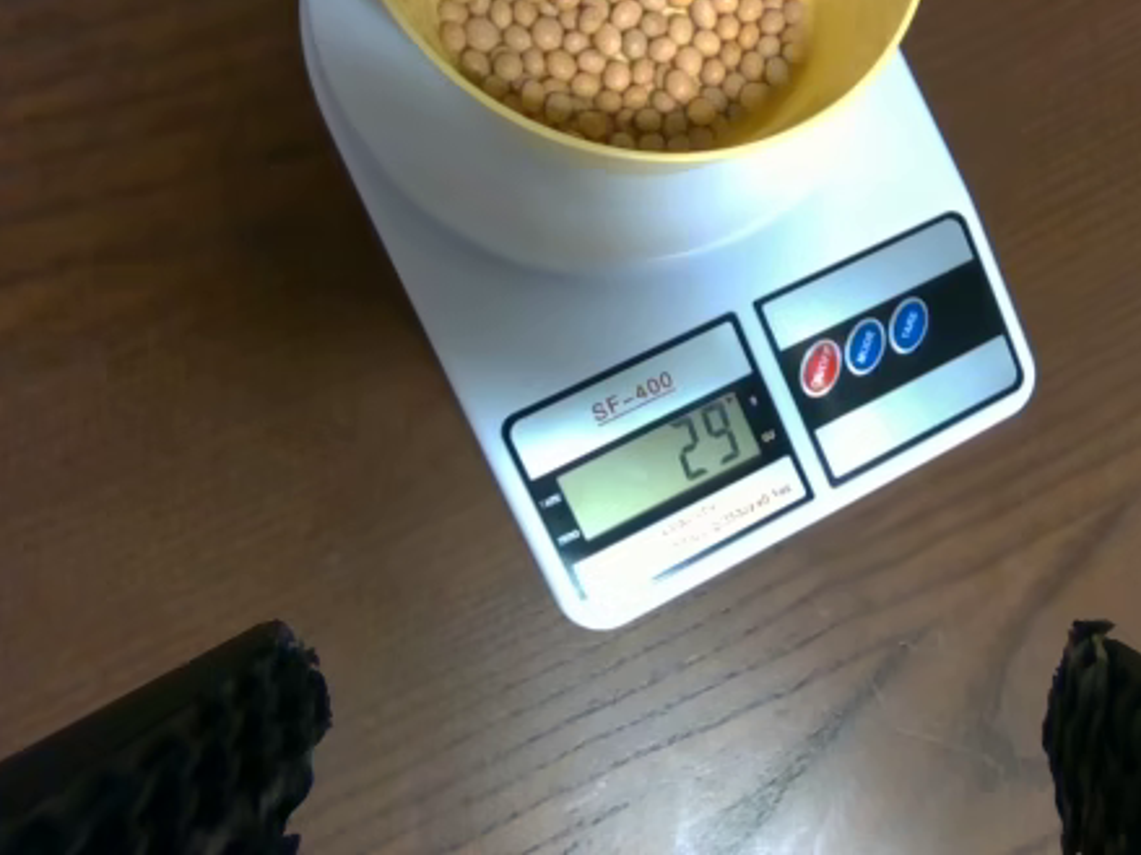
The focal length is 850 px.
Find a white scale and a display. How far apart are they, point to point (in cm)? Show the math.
White scale: pixel (726, 333), depth ≈ 22.6 cm
Display: pixel (697, 443), depth ≈ 22.5 cm
Offset in the image plane ≈ 3.0 cm
Depth offset = 22.6 - 22.5 = 0.1 cm
Distance = sqrt(offset in the image plane^2 + depth offset^2) = sqrt(3.0^2 + 0.1^2) = 3.0 cm
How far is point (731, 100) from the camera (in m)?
0.21
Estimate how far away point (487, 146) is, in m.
0.20
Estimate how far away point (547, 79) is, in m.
0.20
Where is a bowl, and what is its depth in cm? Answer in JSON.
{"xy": [848, 9], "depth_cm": 19.9}
